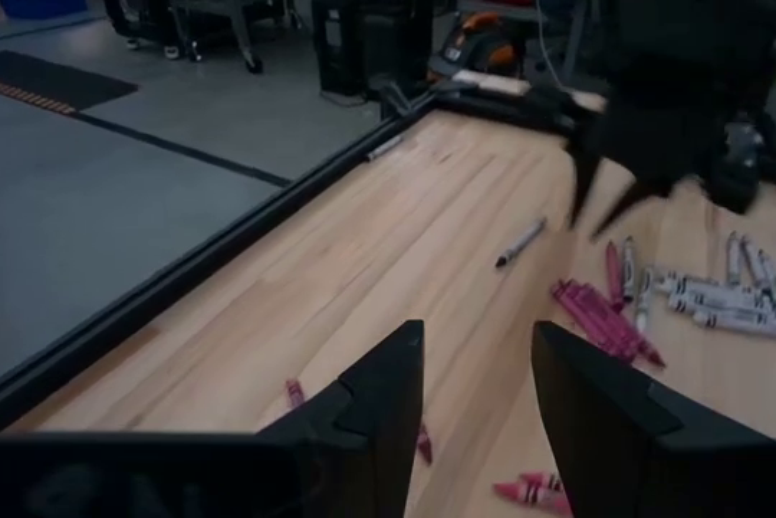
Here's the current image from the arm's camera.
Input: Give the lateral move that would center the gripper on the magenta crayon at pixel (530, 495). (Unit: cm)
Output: 4.1 cm to the right
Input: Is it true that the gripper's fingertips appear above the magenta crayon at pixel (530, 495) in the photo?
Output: Yes
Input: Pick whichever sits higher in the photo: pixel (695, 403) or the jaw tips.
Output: The jaw tips
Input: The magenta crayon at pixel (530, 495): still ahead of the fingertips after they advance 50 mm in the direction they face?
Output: Yes
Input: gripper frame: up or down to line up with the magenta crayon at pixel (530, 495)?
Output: Down
